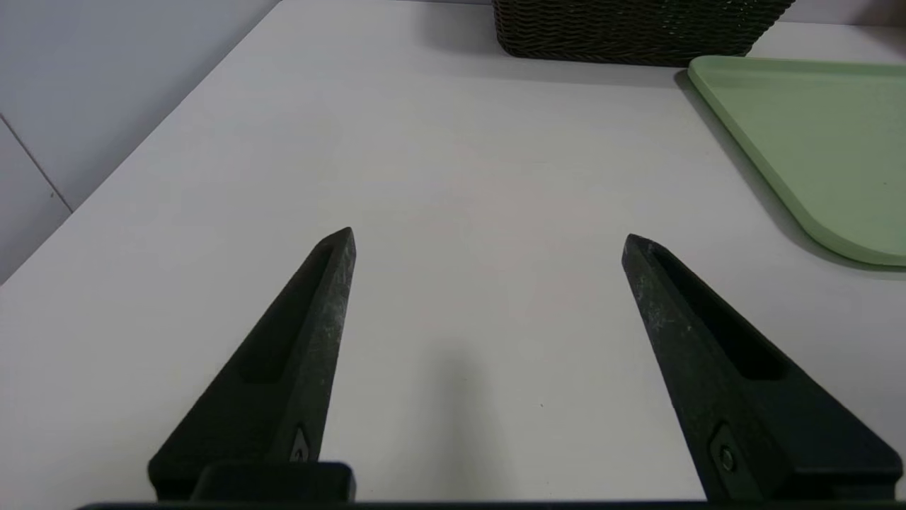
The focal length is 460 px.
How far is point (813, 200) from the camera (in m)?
0.291
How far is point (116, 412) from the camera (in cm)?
18.0
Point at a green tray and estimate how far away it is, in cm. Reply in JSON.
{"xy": [812, 114], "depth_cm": 37.3}
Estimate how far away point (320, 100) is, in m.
0.369
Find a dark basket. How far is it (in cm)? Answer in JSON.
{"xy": [655, 32], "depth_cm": 40.8}
